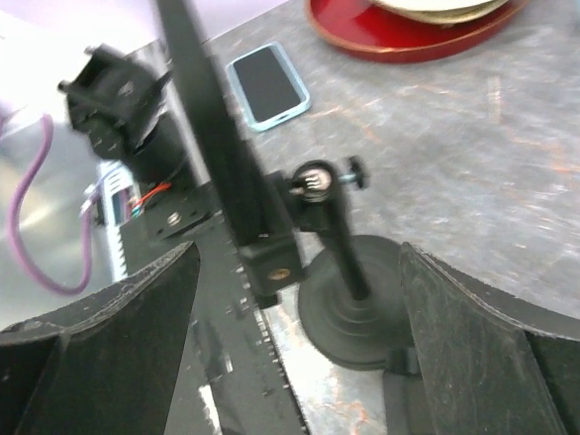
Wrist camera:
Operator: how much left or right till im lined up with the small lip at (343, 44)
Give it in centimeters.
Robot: Probably 5.4 centimeters right.
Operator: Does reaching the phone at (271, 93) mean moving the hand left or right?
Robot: Left.
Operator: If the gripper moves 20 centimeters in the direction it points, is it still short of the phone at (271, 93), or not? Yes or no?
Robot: yes
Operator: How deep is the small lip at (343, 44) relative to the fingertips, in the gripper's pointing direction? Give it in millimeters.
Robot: The small lip at (343, 44) is 377 millimeters ahead.
